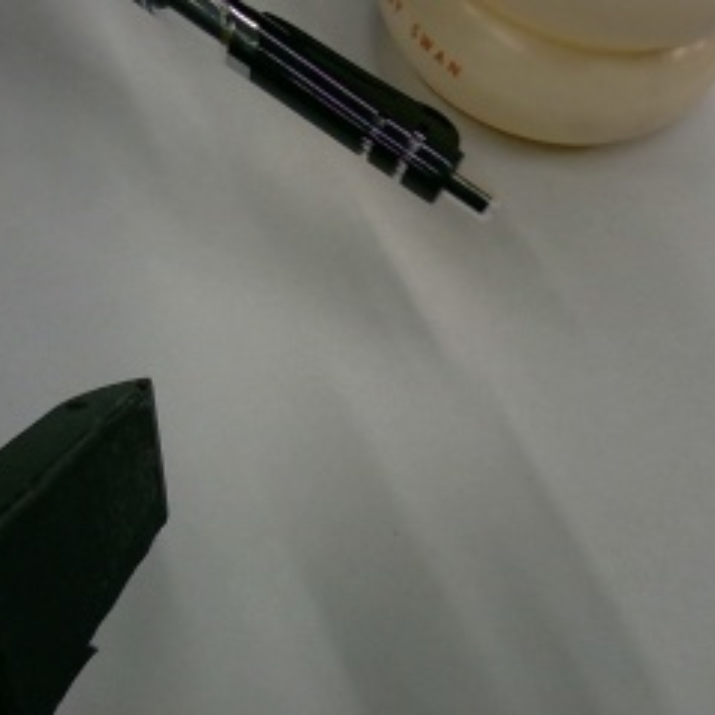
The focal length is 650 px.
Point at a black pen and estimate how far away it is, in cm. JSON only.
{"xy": [376, 120], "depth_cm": 11.9}
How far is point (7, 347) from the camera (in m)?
0.137
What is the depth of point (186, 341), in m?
0.143
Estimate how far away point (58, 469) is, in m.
0.067
